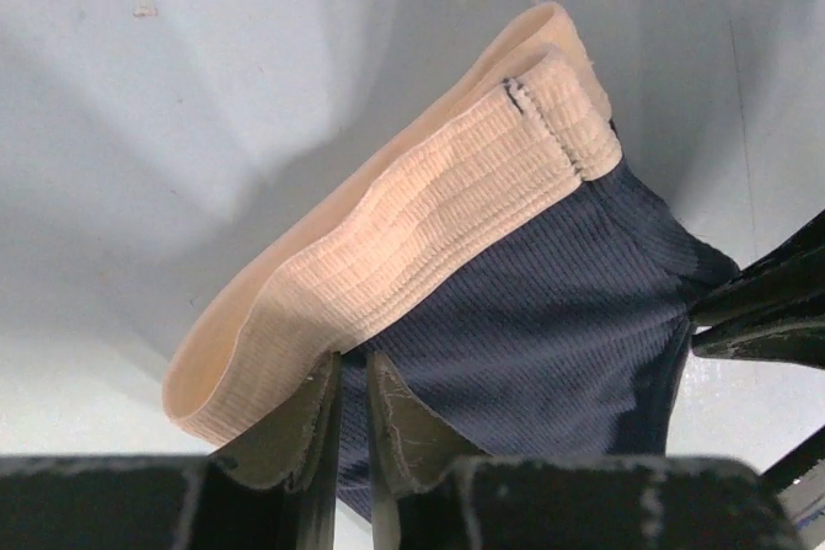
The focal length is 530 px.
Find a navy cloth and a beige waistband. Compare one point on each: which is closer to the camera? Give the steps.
Navy cloth: at (539, 350), depth ≈ 17.6 cm
Beige waistband: at (499, 150), depth ≈ 13.3 cm
Comparison: 13.3 < 17.6
Closer: beige waistband
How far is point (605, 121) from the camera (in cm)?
13.6
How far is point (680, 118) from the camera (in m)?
0.17
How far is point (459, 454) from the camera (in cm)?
7.8
